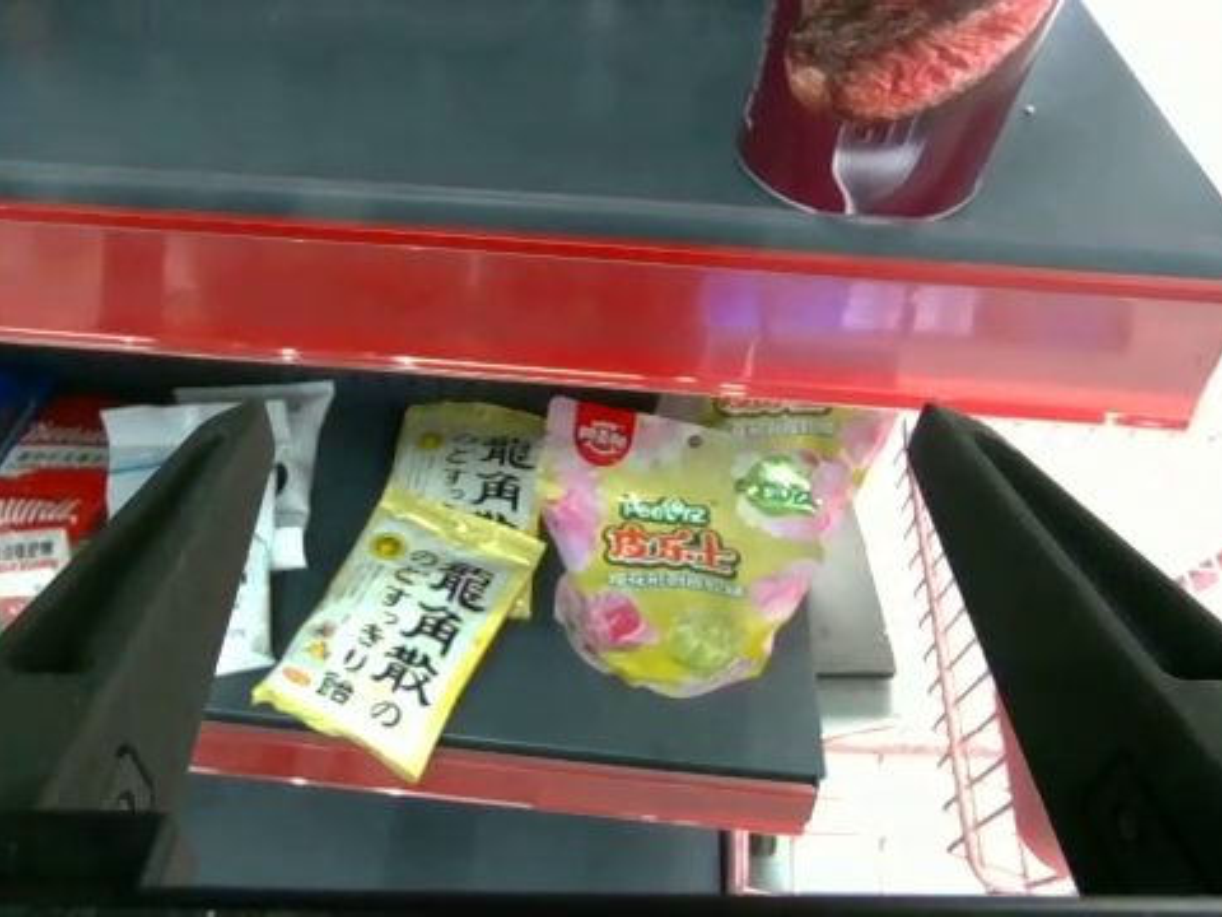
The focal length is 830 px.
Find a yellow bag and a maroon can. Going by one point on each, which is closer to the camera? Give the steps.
Yellow bag: pixel (370, 673), depth ≈ 55.5 cm
Maroon can: pixel (892, 75), depth ≈ 19.0 cm
Compare the depths: 19.0 < 55.5
Answer: maroon can
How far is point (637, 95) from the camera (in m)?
0.26
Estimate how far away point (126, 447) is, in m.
0.64
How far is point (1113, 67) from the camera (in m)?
0.27
